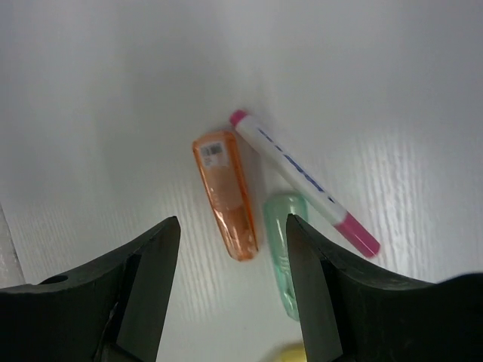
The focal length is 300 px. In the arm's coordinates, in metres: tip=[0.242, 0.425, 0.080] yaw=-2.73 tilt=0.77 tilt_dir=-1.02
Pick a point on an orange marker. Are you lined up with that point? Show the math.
Orange marker: pixel (226, 194)
Where the gripper would land if it went straight down: (242, 207)
Offset right in the image ≈ -0.010 m
Offset up in the image ≈ 0.008 m
Image right, in the arm's axes = (cos(yaw), sin(yaw)) = (cos(-2.73), sin(-2.73)) = (-0.916, -0.400)
Image up, in the arm's axes = (-sin(yaw), cos(yaw)) = (0.400, -0.916)
Move = offset right * image right + offset up * image up = -0.010 * (-0.916, -0.400) + 0.008 * (0.400, -0.916) = (0.012, -0.003) m
Target = tip + move = (0.242, 0.425) + (0.012, -0.003) = (0.254, 0.422) m
Length of the move = sqrt(0.012^2 + (-0.003)^2) = 0.012 m
Lined up (within 0.02 m)? 0.012 < 0.02, so yes
